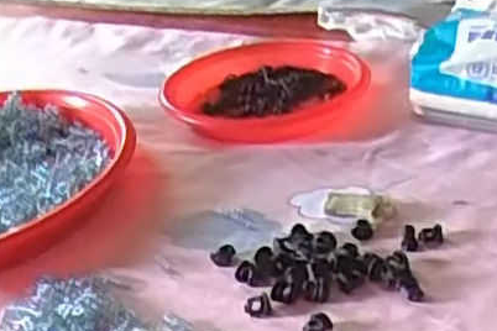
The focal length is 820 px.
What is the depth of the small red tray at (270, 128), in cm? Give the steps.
Opposite edges: (159, 98), (371, 80)
True size ~ 18.0 cm
Size in the image = sqrt((371 - 159)**2 + (98 - 80)**2) = 213 px
Depth = focal length * true size / size in the image = 820 * 18.0 / 213 = 69.3 cm
